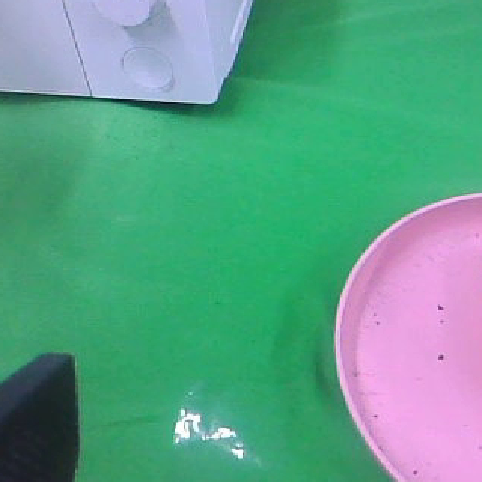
The range from the camera to the round button at pixel (148, 70) is 51.4 centimetres.
The round button at pixel (148, 70) is approximately 3.2 centimetres in width.
The photo places the pink plate at a depth of 40.9 centimetres.
